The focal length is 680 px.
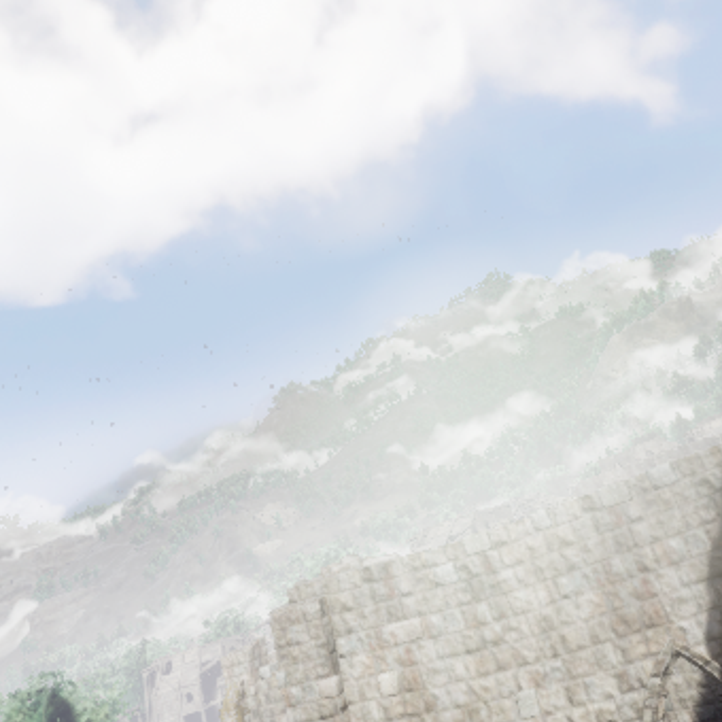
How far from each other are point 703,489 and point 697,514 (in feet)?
1.53

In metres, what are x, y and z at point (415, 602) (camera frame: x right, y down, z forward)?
(1.19, 4.84, 15.04)

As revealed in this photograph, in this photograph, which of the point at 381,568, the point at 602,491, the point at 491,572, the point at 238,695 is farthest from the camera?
the point at 238,695

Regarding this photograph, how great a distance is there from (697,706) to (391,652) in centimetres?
1124

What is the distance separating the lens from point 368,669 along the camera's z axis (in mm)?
15329

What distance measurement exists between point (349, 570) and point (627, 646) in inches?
236

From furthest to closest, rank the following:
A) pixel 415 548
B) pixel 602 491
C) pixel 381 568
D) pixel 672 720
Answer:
1. pixel 415 548
2. pixel 672 720
3. pixel 381 568
4. pixel 602 491

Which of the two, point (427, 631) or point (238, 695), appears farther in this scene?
point (238, 695)

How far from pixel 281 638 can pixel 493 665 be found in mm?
4621

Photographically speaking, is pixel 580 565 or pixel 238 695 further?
pixel 238 695

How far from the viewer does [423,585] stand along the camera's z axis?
49.2ft

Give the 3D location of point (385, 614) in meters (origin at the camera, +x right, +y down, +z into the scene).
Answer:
(0.59, 5.16, 15.30)

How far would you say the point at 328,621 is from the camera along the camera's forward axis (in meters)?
15.7

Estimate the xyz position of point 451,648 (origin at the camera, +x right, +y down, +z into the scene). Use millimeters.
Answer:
(1867, 5571, 14571)

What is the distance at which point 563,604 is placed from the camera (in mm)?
13629

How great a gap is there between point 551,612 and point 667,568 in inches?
93.5

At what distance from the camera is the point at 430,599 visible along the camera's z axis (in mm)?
14900

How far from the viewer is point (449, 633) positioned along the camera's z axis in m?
14.6

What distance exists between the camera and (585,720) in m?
13.3

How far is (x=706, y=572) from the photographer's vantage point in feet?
40.9

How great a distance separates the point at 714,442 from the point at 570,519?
4884 centimetres

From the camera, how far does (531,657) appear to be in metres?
13.8

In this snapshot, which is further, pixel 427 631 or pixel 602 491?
pixel 427 631
